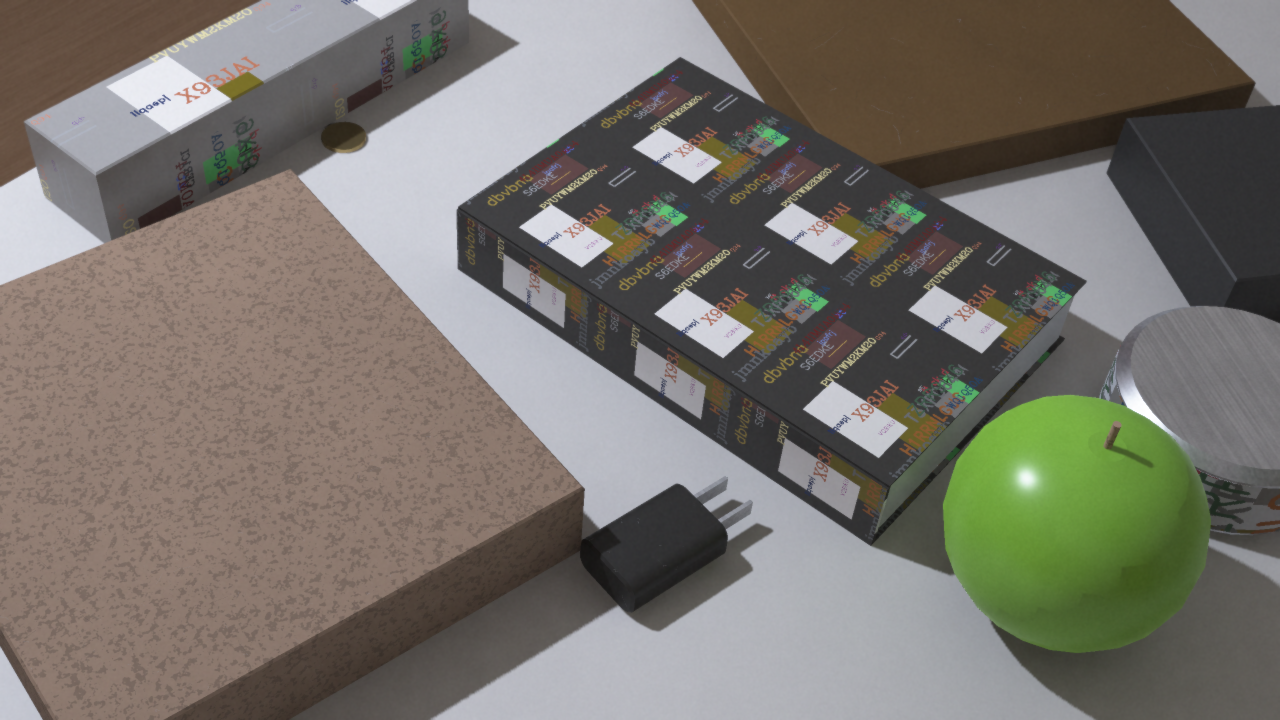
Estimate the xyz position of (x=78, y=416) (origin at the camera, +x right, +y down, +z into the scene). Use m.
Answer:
(-0.180, 0.018, 0.504)

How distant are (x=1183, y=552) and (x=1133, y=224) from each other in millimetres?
228

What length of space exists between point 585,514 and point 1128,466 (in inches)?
7.03

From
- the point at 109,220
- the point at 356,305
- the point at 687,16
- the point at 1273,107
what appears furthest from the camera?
the point at 687,16

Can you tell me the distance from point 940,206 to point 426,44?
0.238m

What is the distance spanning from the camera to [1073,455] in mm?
468

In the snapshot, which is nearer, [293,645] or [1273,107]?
[293,645]

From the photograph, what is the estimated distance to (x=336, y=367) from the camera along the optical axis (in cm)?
52.6

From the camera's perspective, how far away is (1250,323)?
570 millimetres

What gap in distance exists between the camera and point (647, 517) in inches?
20.30

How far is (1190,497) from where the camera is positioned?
47.1 cm

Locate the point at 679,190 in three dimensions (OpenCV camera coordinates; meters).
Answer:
(0.015, -0.065, 0.604)

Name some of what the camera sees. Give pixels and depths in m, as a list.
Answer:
- book (770, 289): 0.570 m
- box (228, 103): 0.612 m

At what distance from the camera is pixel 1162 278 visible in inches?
25.02

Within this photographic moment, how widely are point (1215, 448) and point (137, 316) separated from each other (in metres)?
0.368

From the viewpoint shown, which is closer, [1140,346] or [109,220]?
[1140,346]

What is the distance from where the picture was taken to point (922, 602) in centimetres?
51.9

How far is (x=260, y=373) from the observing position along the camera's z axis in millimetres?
522
